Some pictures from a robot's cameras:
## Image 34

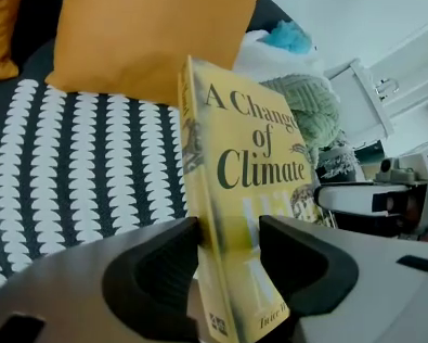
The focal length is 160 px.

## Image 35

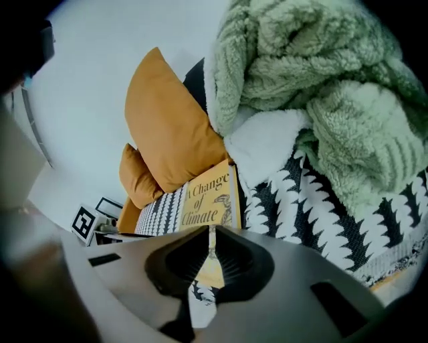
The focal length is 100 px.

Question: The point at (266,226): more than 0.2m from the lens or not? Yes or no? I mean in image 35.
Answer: No.

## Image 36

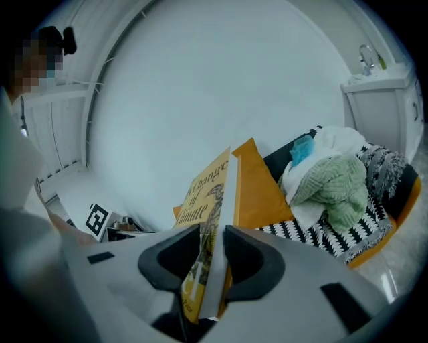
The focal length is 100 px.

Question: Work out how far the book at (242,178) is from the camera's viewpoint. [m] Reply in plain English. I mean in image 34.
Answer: Looks like 0.113m.

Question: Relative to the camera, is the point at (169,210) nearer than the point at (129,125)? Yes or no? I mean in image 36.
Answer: No.

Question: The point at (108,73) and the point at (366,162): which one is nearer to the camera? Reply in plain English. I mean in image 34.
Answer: The point at (108,73) is the nearer one.

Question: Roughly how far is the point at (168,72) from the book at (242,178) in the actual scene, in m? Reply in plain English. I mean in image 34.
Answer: It's about 0.248m.

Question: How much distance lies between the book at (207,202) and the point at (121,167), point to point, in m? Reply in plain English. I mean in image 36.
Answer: Estimated: 1.580m.

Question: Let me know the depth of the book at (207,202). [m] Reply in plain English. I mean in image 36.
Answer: Roughly 0.130m.

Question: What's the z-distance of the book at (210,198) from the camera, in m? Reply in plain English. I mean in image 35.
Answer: It's 0.203m away.

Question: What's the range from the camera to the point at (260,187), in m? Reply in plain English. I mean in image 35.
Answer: 0.153m or so.

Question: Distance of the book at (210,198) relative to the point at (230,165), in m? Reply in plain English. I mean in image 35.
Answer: Somewhere around 0.085m.

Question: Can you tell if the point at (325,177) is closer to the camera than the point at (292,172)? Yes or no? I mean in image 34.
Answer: No.

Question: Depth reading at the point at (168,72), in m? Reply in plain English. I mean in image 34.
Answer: Maybe 0.252m.

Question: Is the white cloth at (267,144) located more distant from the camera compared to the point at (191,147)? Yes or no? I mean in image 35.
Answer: No.

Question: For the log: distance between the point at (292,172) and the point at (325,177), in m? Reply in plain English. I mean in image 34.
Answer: That's roughly 0.538m.

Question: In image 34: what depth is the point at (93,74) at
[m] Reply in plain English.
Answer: 0.212m from the camera.

